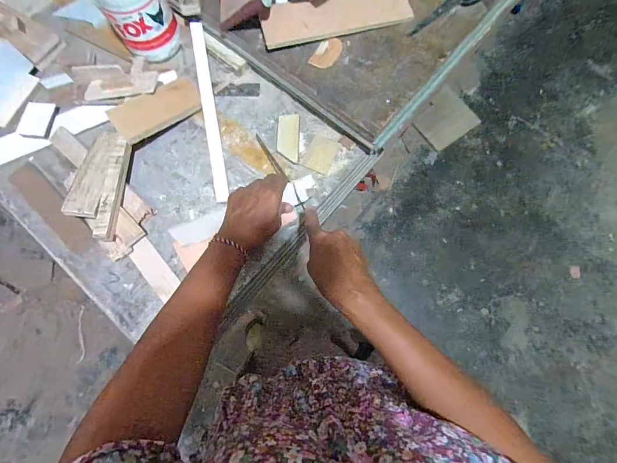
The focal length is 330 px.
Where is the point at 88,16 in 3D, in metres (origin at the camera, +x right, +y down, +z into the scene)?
(-0.421, -0.411, 0.626)

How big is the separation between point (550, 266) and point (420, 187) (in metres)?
0.610

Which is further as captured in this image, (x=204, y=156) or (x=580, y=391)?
(x=580, y=391)

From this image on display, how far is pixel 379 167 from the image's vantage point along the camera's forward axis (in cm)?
143.0

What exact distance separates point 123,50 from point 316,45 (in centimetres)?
39.5

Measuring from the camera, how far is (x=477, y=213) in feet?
4.537

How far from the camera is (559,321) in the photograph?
4.165ft

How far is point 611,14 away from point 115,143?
2649mm

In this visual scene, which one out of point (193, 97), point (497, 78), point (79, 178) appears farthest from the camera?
point (497, 78)

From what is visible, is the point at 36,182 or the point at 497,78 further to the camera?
the point at 497,78

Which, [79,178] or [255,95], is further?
[255,95]

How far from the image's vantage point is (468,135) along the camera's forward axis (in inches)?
60.80

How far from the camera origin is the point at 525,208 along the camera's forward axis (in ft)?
4.703

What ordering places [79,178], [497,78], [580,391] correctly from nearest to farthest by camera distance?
[79,178] → [580,391] → [497,78]

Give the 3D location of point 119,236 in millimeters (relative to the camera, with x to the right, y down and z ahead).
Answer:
(-266, 7, 462)

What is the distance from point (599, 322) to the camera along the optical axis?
49.97 inches

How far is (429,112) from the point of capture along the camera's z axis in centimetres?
150.0

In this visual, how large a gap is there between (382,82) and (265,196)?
0.268m

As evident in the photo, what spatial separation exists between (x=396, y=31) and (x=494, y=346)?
4.002 ft

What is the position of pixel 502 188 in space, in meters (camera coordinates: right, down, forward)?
(0.899, -0.199, 1.522)

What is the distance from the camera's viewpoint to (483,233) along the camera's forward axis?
1357 mm

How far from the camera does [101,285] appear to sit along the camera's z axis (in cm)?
48.3

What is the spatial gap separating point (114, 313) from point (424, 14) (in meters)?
0.665
